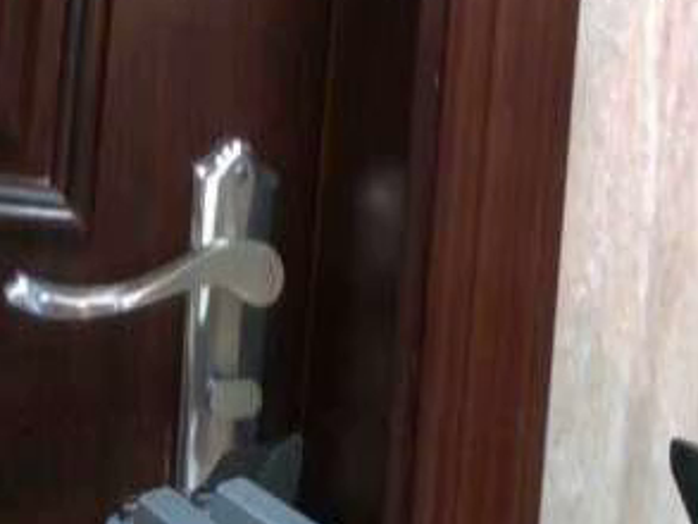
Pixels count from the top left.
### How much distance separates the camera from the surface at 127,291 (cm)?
35.9 cm

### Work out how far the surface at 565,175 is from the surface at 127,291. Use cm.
20.6 cm

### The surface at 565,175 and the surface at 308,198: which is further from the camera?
the surface at 308,198

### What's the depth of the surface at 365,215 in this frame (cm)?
40.0 cm

